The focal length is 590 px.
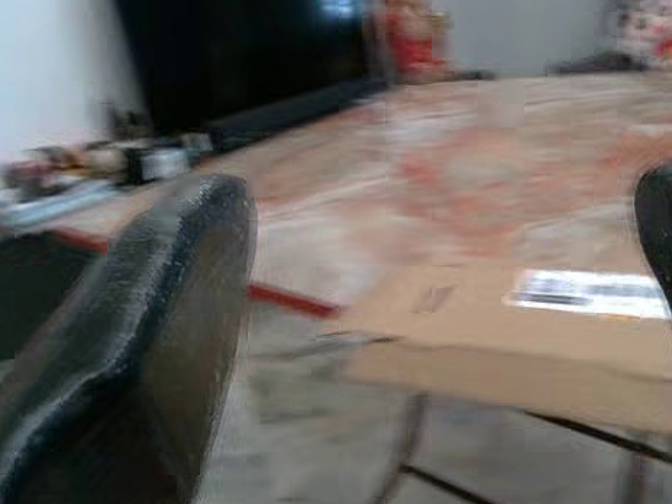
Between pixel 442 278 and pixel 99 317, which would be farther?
pixel 442 278

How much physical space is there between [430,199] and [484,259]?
0.154 metres

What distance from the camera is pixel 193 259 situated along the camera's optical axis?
0.230ft

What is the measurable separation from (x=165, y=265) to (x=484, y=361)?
26.8 centimetres

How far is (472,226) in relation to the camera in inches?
19.38

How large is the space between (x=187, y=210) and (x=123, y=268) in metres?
0.013

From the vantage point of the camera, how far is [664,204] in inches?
3.36

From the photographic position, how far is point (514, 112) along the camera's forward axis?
33.55 inches

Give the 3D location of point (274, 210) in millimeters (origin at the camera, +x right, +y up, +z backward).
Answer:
(-66, 46, -638)

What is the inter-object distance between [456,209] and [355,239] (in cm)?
10.1

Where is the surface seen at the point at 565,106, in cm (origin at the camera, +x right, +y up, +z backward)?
(33.9, 21.6, -82.9)

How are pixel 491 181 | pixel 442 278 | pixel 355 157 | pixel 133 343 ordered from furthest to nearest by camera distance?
1. pixel 355 157
2. pixel 491 181
3. pixel 442 278
4. pixel 133 343

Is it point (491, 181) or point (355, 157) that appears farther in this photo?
point (355, 157)

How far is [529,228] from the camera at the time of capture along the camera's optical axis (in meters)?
0.466

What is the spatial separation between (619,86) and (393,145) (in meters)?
0.390

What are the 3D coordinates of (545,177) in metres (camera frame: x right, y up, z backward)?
(0.209, 0.075, -0.565)

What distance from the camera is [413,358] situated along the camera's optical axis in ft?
1.074

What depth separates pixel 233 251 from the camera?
0.087 metres

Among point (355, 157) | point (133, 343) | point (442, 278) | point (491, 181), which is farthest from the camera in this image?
point (355, 157)

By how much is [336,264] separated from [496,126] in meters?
0.439

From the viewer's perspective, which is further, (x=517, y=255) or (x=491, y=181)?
(x=491, y=181)

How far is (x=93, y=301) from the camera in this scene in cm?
6.3

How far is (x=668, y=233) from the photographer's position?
84 mm
